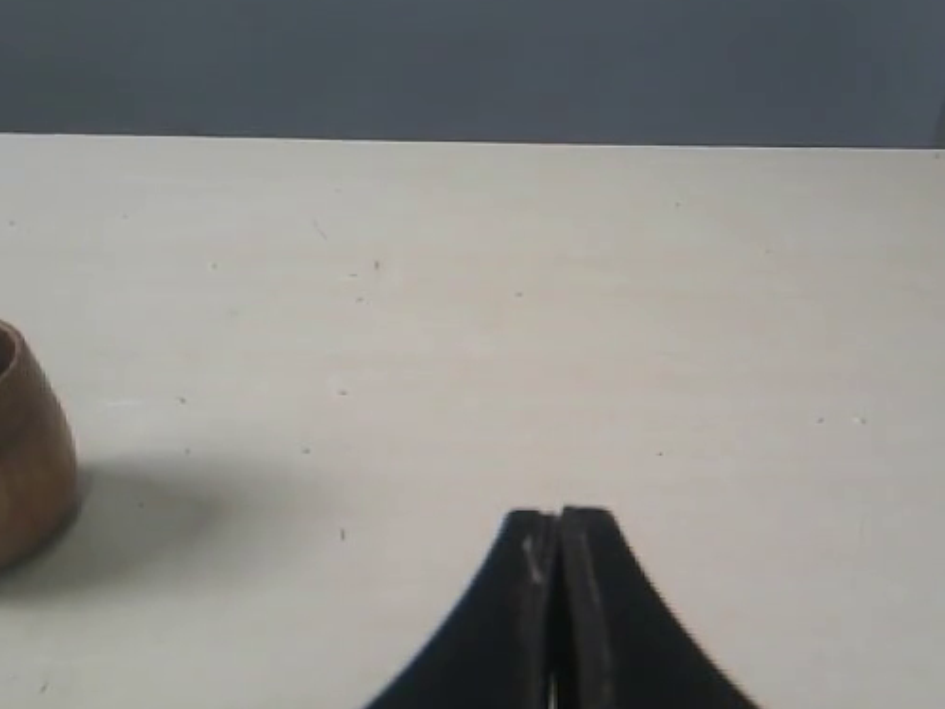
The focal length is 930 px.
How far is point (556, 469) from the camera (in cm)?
38.7
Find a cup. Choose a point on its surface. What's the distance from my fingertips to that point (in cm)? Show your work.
Where the fingertips would meet: at (561, 573), depth ≈ 12.0 cm
Cup: at (12, 450), depth ≈ 30.8 cm
Forward = object depth - fingertip depth = 30.8 - 12.0 = 18.8 cm
Right of the fingertips ≈ -18.1 cm
Down from the fingertips ≈ 0.9 cm
Straight-line distance = √(forward² + right² + down²) = √(18.8² + (-18.1)² + 0.9²) = 26.1 cm
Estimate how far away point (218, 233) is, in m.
0.530
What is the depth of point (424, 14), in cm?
83.2
